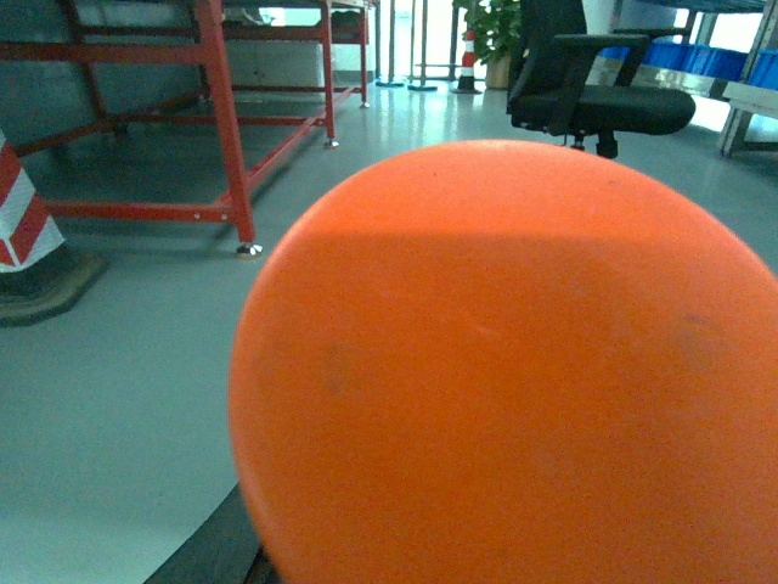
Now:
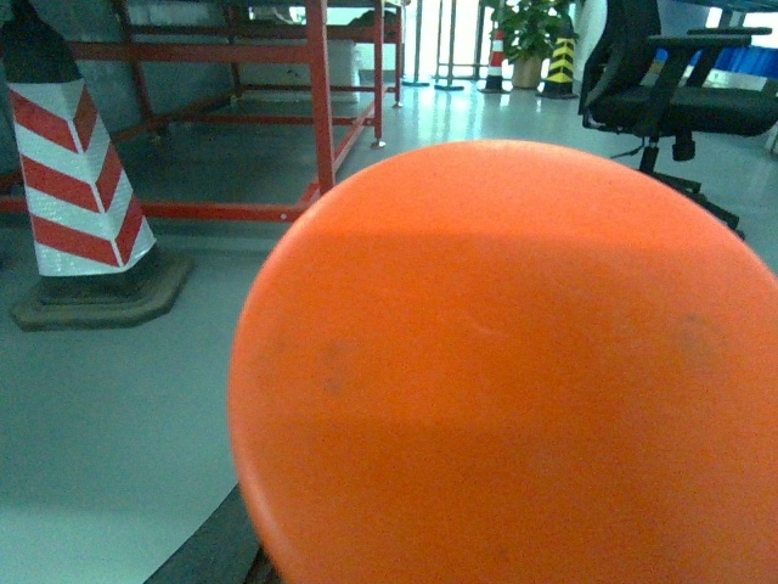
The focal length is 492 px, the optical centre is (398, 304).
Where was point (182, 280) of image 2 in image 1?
[90, 279]
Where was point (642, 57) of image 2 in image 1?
[559, 57]
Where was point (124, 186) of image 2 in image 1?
[22, 186]
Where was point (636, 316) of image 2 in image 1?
moved
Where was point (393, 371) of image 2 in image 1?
moved
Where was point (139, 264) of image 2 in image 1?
[40, 263]
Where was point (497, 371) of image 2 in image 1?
moved
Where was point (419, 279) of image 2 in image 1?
moved
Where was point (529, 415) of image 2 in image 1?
moved
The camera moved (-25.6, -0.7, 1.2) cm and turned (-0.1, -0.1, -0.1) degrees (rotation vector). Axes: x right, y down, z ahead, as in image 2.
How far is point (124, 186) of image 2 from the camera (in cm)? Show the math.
Match in image 1: (22, 186)
Lens distortion: small
Corrected for the turn = (22, 186) rotated by (0.1, 0.1, 0.1) degrees = (23, 185)
Shift in x = 23 - 124 = -101 px
Pixels from centre = 23 - 398 = -375 px
Depth = (focal length × move right - pixels from centre × move ahead) / shift = (492 × (-25.6) - (-375) × 1.2) / (-101) = (-12595.2 - (-450)) / (-101) = -12145.2 / (-101) = 120.2 cm
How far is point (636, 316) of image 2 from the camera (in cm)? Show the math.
Match in image 1: it moved, so can't triangulate
Estimated depth ≈ 6.5 cm
